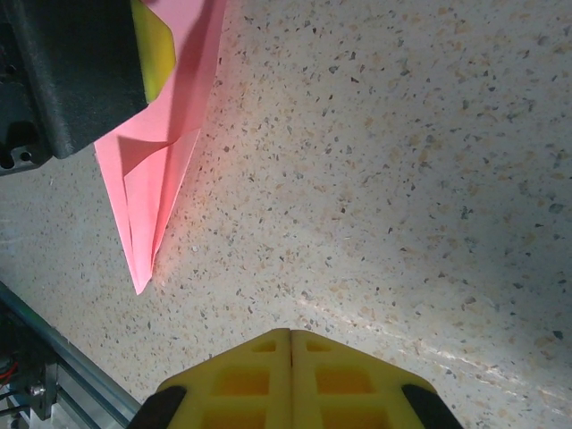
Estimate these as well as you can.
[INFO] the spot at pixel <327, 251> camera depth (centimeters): 15.7
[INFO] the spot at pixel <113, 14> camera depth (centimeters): 11.3
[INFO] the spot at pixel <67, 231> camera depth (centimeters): 31.0
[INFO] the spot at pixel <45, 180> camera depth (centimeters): 33.4
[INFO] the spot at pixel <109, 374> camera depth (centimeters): 27.5
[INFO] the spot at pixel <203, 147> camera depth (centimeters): 20.1
